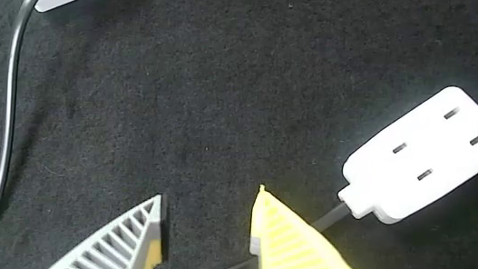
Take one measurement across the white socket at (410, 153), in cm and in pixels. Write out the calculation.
Real span ≈ 2.8 cm
Endpoints: (390, 123), (440, 197)
Span in pixels = √((440 - 390)² + (197 - 123)²) = 89 px
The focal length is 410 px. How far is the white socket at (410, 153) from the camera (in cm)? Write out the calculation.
Depth = focal length · real span / span in pixels = 410 · 2.8 / 89 = 12.9 cm
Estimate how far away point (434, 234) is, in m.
0.136
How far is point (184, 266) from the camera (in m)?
0.149
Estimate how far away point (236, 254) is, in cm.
14.6
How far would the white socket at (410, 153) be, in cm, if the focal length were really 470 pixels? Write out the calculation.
Depth = focal length · real span / span in pixels = 470 · 2.8 / 89 = 14.8 cm
